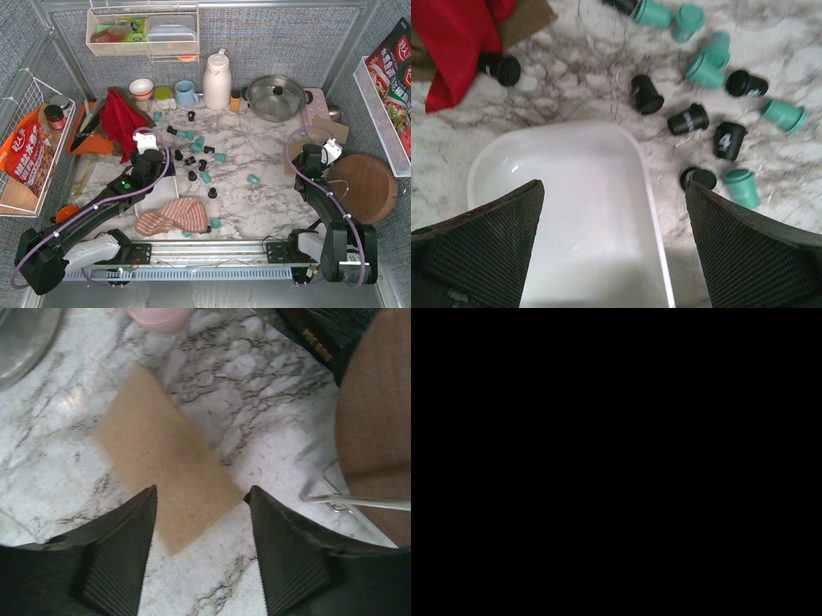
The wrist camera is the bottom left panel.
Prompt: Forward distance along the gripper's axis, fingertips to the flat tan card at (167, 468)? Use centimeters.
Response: 7.0cm

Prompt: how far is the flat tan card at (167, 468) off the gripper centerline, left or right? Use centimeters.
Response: 3.3cm to the left

